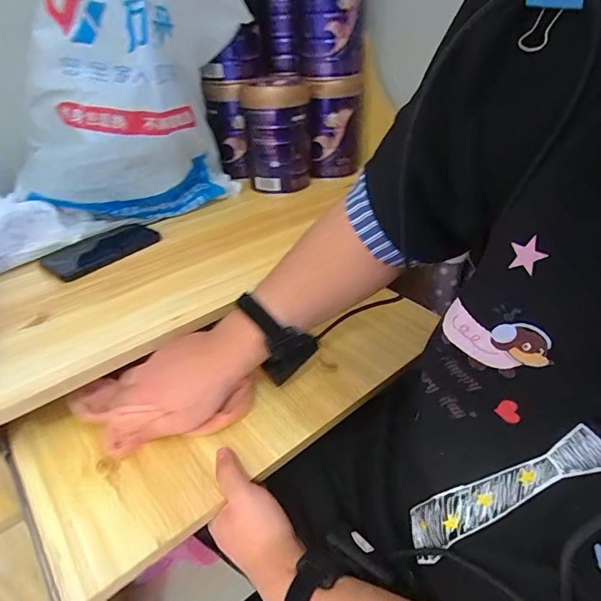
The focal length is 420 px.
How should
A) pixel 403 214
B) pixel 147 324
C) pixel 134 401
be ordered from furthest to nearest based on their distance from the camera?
pixel 147 324 > pixel 134 401 > pixel 403 214

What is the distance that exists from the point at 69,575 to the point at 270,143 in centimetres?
69.6

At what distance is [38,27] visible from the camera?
0.554 metres

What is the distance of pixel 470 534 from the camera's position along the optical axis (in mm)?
295

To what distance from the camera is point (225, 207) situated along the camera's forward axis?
31.57 inches

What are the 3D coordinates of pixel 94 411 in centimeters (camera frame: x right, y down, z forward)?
(-23.3, 12.5, 47.4)

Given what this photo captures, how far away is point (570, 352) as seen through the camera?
0.799ft

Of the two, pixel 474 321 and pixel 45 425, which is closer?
pixel 474 321

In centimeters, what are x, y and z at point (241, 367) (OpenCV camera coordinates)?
(-6.1, 6.8, 43.0)

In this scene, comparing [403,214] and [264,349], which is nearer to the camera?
[403,214]

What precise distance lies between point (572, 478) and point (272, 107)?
0.722 meters

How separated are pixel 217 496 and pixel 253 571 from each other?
80 mm

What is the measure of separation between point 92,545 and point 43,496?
8.1 centimetres

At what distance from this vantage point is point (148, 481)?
427 mm

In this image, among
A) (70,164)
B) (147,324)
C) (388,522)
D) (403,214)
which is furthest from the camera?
(70,164)

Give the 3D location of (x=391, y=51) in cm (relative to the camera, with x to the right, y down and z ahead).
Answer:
(18.1, -49.5, 83.6)

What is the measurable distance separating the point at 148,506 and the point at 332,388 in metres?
0.234

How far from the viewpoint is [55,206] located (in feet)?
2.171

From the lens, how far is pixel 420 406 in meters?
0.438

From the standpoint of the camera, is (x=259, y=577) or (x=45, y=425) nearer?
(x=259, y=577)

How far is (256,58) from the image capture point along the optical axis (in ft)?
2.760

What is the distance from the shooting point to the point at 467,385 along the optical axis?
31.0 centimetres
